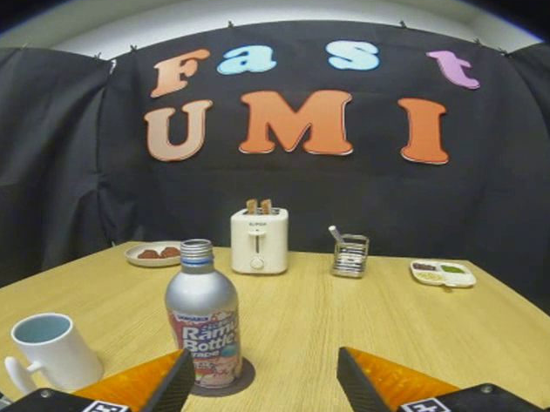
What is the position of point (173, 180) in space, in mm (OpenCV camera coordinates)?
(-384, -120, 1022)

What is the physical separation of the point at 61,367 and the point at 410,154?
0.998 metres

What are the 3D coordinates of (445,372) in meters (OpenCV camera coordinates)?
(0.224, 0.225, 0.241)

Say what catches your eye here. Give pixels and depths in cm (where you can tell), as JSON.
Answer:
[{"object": "toaster", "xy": [259, 239], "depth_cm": 67.0}, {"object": "plate", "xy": [152, 255]}, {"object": "bottle", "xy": [204, 324], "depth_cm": 21.7}, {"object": "dark round coaster", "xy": [240, 382], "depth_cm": 24.9}, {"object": "cup", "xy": [54, 351], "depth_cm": 17.2}, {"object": "small divided tray", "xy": [442, 273], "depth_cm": 58.8}]

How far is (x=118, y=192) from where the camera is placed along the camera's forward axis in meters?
1.041

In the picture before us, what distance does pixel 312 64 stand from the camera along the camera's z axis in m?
0.863

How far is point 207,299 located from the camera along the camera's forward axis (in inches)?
8.65

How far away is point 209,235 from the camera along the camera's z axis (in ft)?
3.303

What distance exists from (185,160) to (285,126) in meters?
0.393

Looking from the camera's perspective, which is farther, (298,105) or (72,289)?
(298,105)

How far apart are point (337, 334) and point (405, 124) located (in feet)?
2.537

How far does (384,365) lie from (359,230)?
0.808 metres

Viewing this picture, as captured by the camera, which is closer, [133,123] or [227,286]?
[227,286]

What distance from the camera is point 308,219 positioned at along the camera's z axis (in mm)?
919

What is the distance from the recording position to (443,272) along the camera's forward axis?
0.600 meters

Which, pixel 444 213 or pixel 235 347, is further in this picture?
pixel 444 213

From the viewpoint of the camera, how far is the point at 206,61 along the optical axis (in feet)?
3.123

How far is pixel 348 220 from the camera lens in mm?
889
